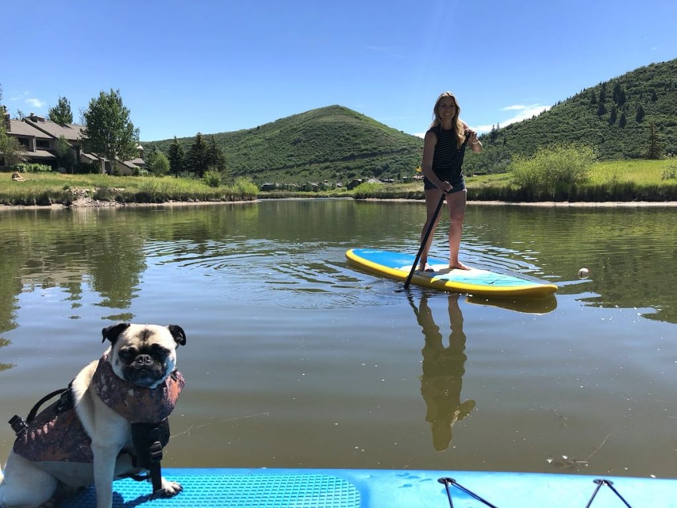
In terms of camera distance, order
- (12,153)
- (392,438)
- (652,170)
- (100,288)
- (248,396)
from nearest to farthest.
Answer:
(392,438) → (248,396) → (100,288) → (652,170) → (12,153)

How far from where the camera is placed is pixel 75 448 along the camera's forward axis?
6.59ft

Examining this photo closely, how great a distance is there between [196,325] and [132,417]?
3.42 meters

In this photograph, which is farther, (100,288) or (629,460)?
(100,288)

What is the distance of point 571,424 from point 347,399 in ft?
5.06

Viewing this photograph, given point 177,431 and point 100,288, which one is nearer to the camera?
point 177,431

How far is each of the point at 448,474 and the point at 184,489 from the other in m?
1.26

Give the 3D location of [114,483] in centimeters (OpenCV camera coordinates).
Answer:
(-114, 117, 233)

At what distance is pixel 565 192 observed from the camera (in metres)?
36.0

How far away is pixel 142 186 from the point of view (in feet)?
153

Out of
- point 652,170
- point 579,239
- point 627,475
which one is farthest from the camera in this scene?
point 652,170

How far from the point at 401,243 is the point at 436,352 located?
9.46m

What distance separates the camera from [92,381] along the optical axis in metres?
2.10

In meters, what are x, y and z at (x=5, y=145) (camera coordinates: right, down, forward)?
(-35.40, -11.57, 48.81)

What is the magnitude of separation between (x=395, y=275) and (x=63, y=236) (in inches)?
499

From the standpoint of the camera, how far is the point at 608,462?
261 centimetres

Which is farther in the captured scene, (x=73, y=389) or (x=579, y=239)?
(x=579, y=239)

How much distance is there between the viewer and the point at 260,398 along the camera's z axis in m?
3.53

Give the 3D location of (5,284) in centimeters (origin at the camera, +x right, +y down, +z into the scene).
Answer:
(-571, 52, 787)

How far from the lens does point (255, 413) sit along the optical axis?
3.31 m

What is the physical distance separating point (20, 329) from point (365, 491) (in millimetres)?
5035

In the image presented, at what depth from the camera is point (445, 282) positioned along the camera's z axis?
6.95 meters

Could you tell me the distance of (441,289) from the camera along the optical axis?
22.9 feet
